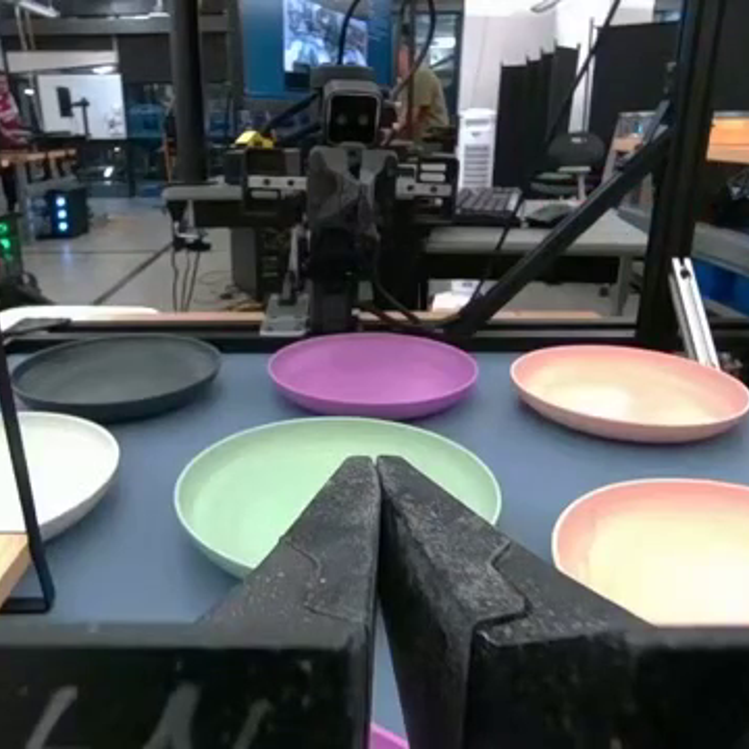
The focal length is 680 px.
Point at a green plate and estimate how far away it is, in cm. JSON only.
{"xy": [248, 487], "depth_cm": 44.6}
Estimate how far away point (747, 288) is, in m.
2.298
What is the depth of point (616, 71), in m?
4.134
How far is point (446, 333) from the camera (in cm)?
75.2
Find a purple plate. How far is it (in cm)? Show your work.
Location: (381, 375)
Edges: (269, 368), (474, 381)
Size in the image = sqrt((474 - 269)^2 + (381 - 368)^2) = 205 px
True size: about 19.1 cm
Depth = focal length * true size / size in the image = 680 * 19.1 / 205 = 63.4 cm
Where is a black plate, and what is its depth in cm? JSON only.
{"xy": [113, 377], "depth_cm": 64.6}
